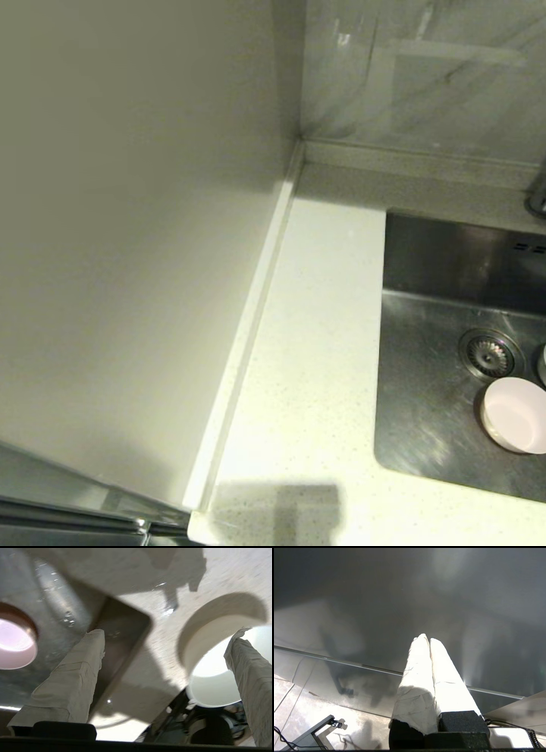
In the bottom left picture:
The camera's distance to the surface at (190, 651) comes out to 21cm.
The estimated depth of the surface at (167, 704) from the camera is 29cm.
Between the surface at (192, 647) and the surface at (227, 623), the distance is 5cm.
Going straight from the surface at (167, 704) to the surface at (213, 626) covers 15cm.
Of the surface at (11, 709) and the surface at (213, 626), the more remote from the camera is the surface at (11, 709).
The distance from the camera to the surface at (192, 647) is 21cm.
